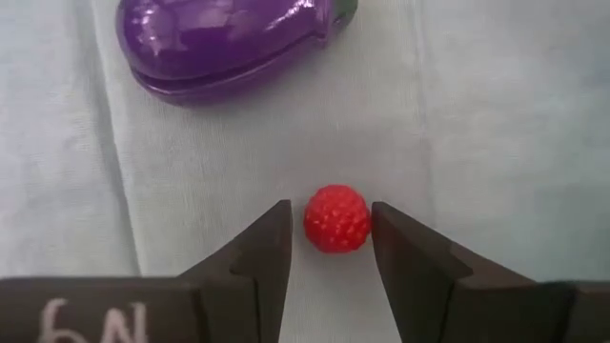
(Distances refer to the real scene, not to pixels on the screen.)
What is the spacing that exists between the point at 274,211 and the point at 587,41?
0.134 meters

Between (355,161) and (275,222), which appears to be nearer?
(275,222)

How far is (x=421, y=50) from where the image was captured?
0.113 meters

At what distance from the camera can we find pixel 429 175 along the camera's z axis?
11.6cm

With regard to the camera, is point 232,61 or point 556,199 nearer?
point 232,61

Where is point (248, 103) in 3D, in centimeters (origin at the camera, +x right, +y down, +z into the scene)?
(-2.0, -2.4, 11.0)

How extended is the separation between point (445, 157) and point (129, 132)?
11.6 centimetres

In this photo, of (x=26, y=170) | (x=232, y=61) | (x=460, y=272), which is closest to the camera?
(x=460, y=272)

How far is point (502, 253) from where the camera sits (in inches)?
4.70

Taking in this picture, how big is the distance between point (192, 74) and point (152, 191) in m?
0.048

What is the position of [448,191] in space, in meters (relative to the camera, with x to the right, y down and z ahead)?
(0.055, 0.008, 0.117)

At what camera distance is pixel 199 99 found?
9.2 centimetres

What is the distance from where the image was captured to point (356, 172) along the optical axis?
0.114 metres

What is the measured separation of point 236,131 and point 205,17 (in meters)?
0.039

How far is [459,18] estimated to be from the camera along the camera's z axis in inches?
4.46

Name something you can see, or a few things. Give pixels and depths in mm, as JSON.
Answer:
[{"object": "small red berry", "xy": [336, 219], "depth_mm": 101}, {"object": "purple eggplant", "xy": [230, 43], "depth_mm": 84}, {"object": "teal cloth", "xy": [477, 143], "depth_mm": 117}]

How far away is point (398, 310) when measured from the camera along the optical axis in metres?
0.087

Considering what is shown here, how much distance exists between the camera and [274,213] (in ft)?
0.308
